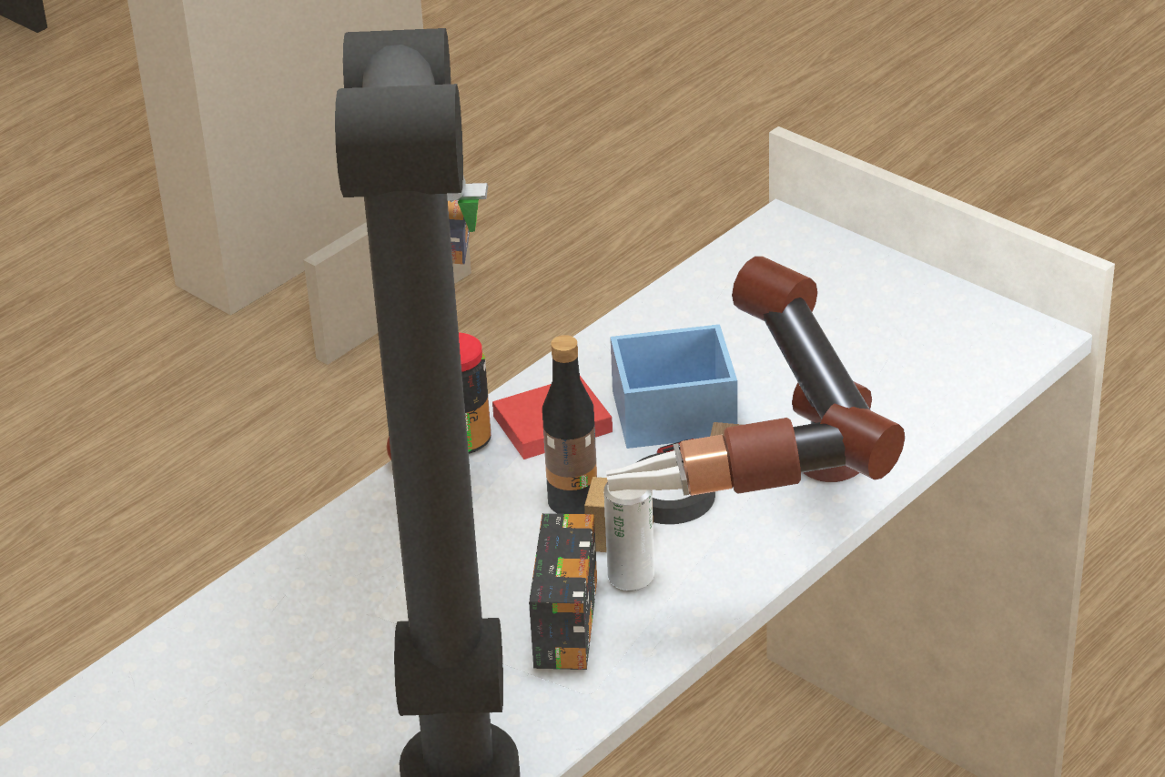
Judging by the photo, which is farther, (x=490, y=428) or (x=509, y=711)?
(x=490, y=428)

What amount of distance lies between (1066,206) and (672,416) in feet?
7.265

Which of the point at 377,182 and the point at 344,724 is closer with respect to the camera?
the point at 377,182

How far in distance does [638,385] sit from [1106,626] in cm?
125.6

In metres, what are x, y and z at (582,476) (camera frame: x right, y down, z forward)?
(0.001, 0.102, 2.925)

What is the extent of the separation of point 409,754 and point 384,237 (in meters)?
0.655

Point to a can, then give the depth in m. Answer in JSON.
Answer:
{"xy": [629, 538], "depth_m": 2.796}

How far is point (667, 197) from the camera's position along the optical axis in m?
5.121

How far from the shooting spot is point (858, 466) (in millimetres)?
2643

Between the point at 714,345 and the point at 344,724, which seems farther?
the point at 714,345

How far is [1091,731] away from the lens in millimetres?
3864

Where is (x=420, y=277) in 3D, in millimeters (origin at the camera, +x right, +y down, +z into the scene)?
(-143, -98, 2218)

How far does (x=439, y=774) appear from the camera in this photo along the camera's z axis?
2572 mm

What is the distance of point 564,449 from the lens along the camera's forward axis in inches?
114.06

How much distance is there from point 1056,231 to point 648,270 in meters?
0.813

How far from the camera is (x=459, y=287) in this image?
489.5cm

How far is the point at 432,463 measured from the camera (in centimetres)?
233.4

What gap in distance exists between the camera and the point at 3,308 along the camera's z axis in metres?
4.899

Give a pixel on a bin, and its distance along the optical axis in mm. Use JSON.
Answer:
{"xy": [673, 384], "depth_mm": 3016}
